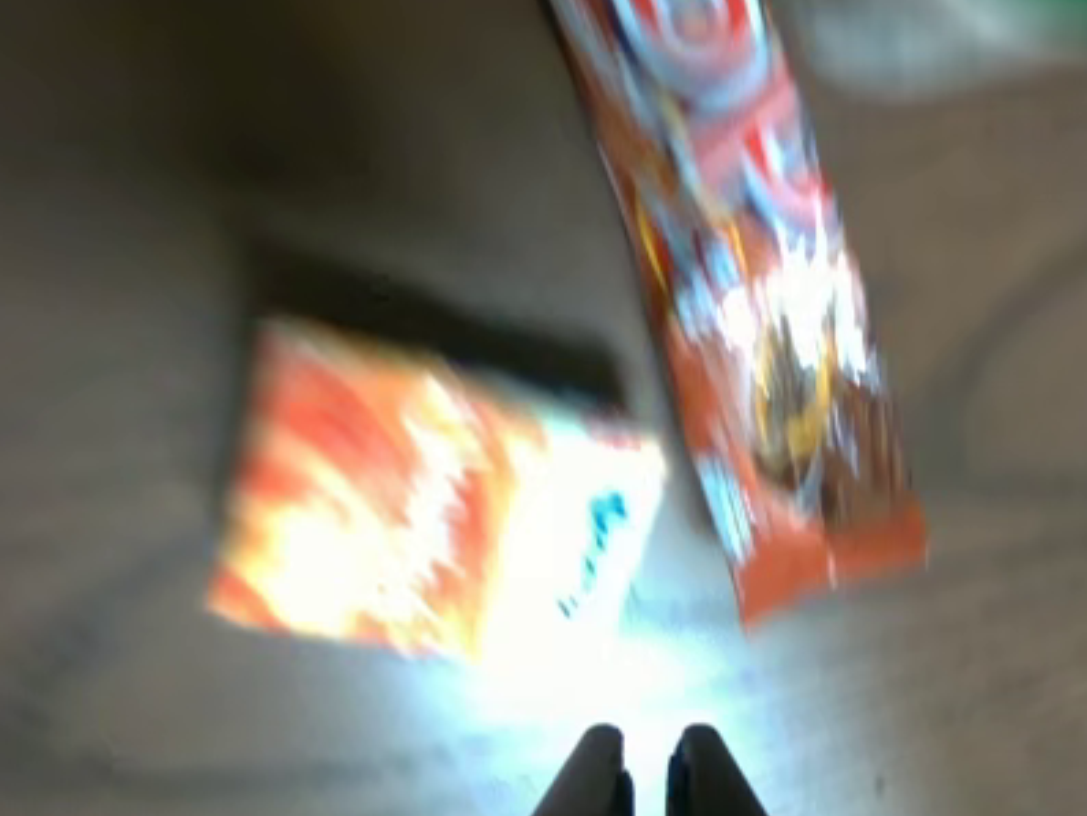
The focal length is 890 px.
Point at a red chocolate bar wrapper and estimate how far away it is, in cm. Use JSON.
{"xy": [674, 45], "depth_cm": 15.2}
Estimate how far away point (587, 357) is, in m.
0.187
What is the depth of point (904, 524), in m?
0.195
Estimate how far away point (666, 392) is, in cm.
19.3
